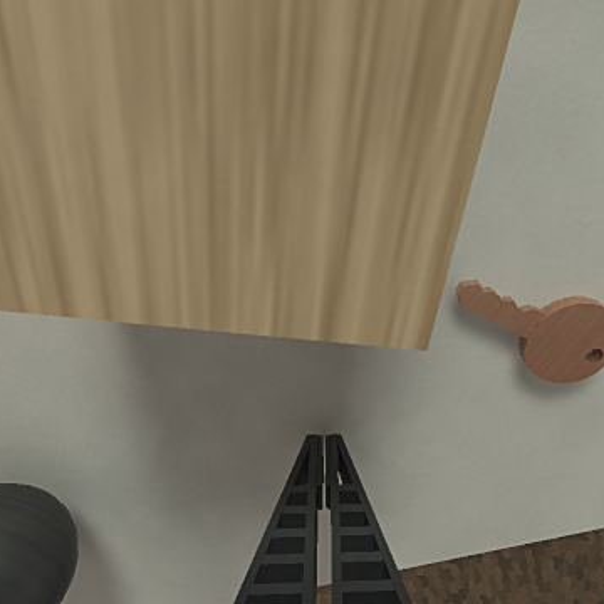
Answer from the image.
[request] How should the jaws travel relative to themselves to get to the key (cm)? Return JSON. Positive means left and down and forward.
[reply] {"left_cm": -5.1, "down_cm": -3.6, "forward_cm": -0.2}
